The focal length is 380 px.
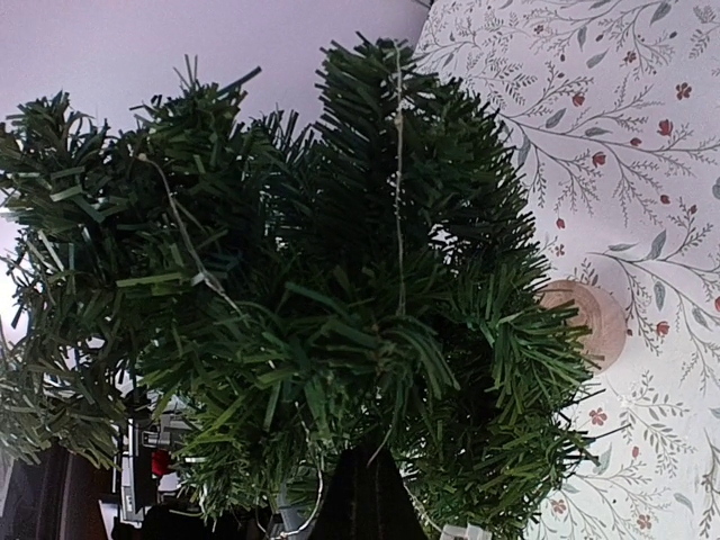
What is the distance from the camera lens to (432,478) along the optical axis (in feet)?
0.43

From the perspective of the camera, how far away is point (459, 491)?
12.6 centimetres

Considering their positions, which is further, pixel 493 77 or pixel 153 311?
pixel 493 77

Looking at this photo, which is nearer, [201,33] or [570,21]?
[570,21]

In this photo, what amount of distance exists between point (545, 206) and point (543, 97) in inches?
5.07

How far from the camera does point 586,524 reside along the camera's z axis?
9.71 inches

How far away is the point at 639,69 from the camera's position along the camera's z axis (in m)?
0.26

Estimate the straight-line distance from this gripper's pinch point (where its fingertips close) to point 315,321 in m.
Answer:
0.04

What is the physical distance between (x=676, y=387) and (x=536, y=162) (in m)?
0.26

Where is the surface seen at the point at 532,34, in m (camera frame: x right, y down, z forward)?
(0.211, -0.289, 0.381)

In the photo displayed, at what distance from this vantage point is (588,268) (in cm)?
30.6

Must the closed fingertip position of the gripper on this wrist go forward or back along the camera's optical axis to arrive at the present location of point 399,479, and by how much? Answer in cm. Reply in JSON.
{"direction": "back", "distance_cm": 1.8}

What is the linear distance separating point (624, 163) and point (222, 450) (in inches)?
14.20

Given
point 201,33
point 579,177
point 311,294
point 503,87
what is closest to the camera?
point 311,294

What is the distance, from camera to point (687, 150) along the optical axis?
0.734 ft

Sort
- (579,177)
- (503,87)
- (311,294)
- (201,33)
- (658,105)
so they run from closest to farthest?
1. (311,294)
2. (658,105)
3. (579,177)
4. (503,87)
5. (201,33)

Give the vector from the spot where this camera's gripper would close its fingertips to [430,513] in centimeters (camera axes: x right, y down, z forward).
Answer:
(2.8, 5.2, 4.6)

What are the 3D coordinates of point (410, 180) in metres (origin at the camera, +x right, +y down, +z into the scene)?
(0.017, -0.031, 0.135)

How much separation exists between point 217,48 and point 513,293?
2.136ft

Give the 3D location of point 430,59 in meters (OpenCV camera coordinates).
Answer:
(0.115, -0.351, 0.574)

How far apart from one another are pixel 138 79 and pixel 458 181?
0.64m

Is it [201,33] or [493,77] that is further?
[201,33]

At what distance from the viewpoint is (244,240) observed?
4.45 inches

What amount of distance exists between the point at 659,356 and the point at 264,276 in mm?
298

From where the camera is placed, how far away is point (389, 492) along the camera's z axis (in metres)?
0.07

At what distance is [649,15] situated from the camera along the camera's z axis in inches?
9.57

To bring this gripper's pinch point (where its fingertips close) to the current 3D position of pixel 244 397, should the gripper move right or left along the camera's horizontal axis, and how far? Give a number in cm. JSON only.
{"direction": "left", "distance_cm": 3.2}
